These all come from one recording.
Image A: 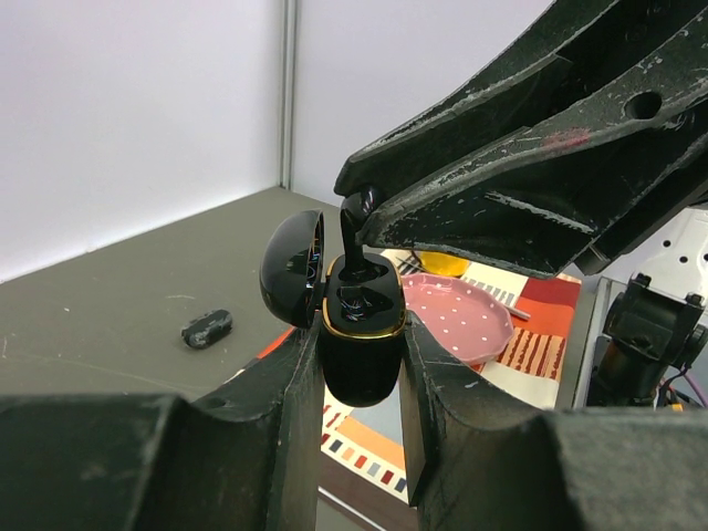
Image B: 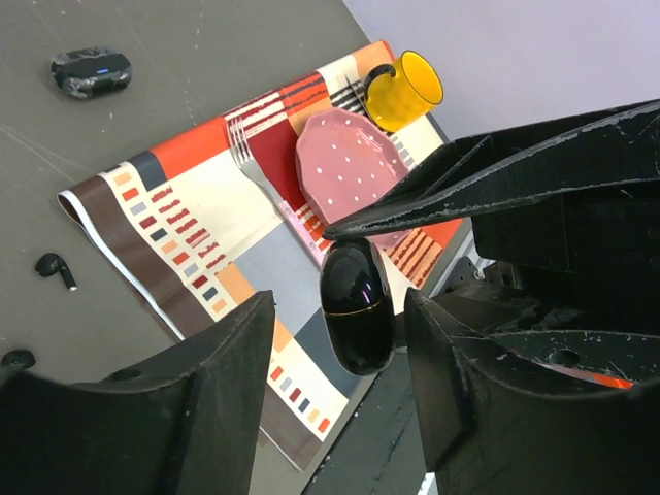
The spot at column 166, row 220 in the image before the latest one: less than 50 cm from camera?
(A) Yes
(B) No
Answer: B
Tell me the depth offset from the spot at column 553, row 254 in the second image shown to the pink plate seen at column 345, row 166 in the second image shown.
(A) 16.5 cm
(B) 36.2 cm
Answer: B
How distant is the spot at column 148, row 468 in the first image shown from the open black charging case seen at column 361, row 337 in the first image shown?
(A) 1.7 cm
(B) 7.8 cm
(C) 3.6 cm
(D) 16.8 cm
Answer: B
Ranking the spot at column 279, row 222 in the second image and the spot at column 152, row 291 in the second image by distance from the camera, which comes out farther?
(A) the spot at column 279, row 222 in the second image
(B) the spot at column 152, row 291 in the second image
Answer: A
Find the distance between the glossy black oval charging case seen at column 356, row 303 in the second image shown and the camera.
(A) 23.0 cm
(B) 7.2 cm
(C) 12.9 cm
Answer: C
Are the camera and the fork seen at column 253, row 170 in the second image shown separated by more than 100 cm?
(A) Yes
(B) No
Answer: B
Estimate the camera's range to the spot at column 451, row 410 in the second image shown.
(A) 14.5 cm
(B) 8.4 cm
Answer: B
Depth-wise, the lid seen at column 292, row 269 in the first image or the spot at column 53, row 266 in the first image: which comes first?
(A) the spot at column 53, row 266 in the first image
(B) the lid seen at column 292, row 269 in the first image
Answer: B
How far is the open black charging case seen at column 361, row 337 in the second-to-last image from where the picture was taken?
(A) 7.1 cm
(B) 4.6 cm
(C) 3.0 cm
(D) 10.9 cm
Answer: D
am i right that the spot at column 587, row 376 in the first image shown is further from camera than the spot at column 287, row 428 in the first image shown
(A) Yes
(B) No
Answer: A
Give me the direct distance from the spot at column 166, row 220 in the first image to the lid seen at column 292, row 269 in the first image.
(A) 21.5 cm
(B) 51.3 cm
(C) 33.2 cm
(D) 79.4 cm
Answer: D
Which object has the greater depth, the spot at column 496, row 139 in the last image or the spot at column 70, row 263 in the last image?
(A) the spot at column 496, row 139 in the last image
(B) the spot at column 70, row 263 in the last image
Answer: B
